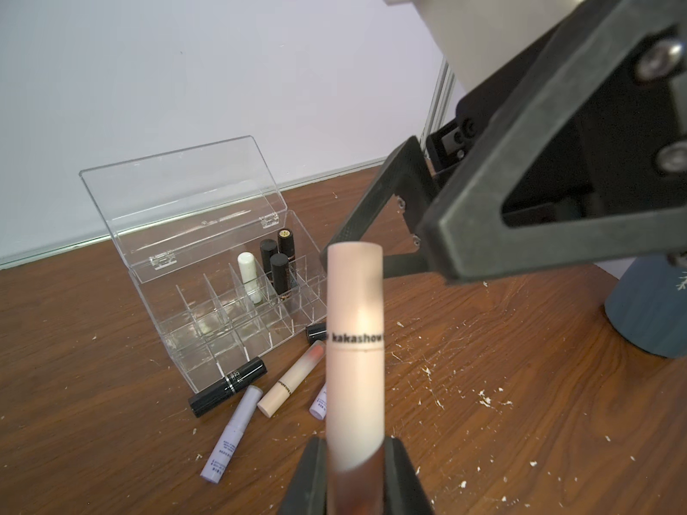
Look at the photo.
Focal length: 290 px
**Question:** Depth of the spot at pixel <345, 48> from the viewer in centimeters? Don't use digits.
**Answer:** fifty-three centimetres

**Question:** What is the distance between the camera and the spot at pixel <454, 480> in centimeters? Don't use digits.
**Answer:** twenty-six centimetres

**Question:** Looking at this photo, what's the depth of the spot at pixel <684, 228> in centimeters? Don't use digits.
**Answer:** six centimetres

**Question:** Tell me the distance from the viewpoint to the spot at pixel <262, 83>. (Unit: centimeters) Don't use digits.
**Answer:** fifty centimetres

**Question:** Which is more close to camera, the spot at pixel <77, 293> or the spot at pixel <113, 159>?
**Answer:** the spot at pixel <77, 293>

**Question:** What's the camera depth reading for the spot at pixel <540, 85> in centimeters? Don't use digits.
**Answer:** six centimetres

